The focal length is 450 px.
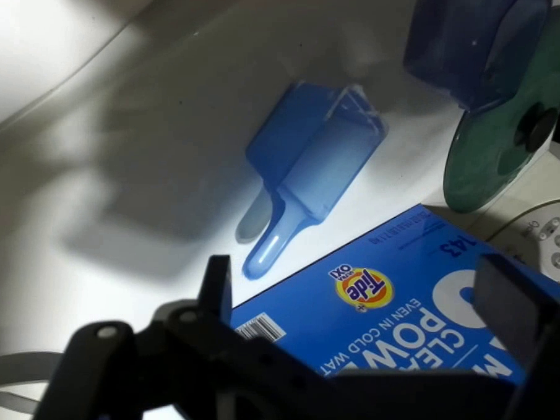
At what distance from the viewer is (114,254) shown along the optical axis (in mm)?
254

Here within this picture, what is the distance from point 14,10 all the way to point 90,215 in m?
0.100

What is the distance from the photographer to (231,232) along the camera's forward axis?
0.306m

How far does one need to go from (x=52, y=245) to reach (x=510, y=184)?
21.90 inches

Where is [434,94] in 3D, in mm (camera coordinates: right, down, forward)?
(131, -97, 388)

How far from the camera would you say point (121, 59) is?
0.205 meters

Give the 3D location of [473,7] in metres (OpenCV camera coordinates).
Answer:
(0.119, -0.125, 0.284)

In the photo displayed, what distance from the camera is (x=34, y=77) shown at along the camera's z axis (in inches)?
7.36

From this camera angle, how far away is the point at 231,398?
93mm

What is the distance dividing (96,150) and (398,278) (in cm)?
26.4

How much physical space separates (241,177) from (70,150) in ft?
0.349

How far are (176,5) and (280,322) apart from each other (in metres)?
0.234

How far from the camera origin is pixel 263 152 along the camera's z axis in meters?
0.270

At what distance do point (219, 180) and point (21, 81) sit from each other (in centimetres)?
12.0

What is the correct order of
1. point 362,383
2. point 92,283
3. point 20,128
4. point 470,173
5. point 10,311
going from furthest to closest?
point 470,173 > point 92,283 > point 10,311 > point 20,128 > point 362,383

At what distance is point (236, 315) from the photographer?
1.149ft

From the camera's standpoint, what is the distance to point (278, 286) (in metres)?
0.371

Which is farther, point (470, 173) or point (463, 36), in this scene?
point (470, 173)

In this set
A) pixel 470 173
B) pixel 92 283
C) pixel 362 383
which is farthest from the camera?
pixel 470 173

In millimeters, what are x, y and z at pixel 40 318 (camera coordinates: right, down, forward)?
(-130, 59, 244)

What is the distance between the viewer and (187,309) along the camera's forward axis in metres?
0.116

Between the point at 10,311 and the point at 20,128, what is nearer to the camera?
the point at 20,128

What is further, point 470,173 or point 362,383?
point 470,173
